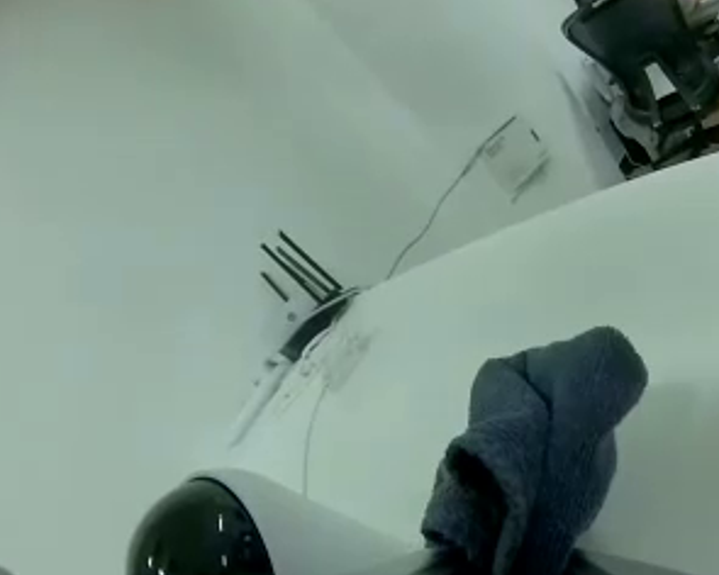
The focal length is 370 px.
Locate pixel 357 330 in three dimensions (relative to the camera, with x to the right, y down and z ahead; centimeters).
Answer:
(-0.5, 6.8, 62.1)

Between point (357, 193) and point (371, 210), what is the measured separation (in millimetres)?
71

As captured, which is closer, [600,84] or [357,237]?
[357,237]

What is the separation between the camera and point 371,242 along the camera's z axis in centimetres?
124.2

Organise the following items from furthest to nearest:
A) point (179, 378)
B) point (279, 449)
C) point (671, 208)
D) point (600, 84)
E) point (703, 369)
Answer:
point (600, 84), point (179, 378), point (279, 449), point (671, 208), point (703, 369)

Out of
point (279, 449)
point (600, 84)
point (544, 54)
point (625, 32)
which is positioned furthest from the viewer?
point (600, 84)

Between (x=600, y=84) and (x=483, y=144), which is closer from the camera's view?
(x=483, y=144)

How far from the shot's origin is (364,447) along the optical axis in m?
0.288

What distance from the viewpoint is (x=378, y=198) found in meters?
1.274

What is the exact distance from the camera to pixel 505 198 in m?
1.184

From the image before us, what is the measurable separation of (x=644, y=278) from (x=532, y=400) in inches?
5.09

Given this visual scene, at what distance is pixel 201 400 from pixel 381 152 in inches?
34.92

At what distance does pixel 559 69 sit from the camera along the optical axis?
144.5 cm

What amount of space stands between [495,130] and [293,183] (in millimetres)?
682

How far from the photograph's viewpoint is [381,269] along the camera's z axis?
1.214 m

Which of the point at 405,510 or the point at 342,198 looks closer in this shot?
the point at 405,510

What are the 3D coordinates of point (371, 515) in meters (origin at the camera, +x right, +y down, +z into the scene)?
(-0.001, 0.138, 0.209)

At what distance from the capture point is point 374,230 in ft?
4.106

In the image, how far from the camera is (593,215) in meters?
0.255

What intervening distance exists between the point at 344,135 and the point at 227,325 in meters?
0.686

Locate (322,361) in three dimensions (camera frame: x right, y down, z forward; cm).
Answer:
(-6.5, 12.5, 65.8)

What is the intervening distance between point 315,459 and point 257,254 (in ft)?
2.765

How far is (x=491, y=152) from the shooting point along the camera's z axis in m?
1.186
